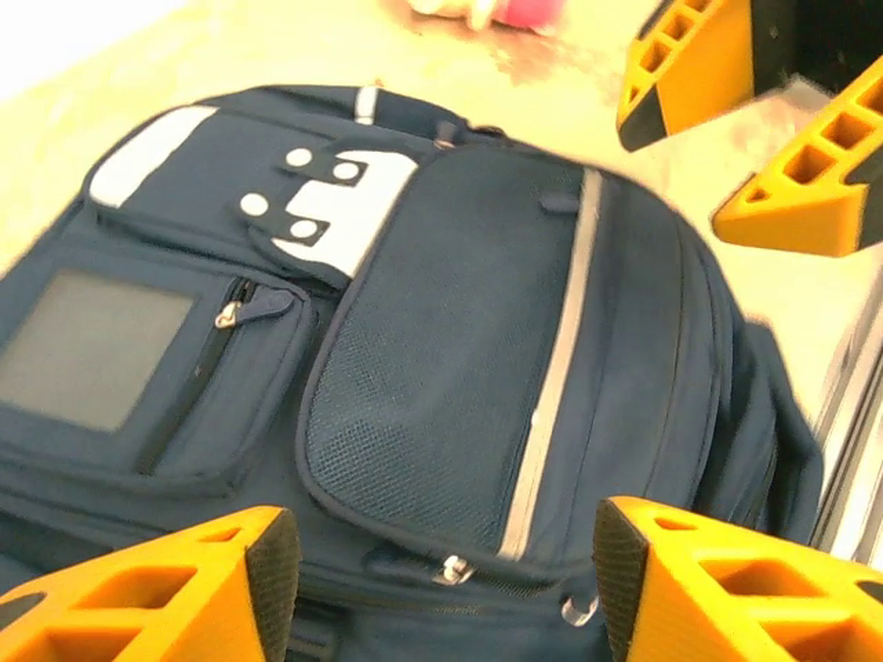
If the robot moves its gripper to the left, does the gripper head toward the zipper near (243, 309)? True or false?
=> true
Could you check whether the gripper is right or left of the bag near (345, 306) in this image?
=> right
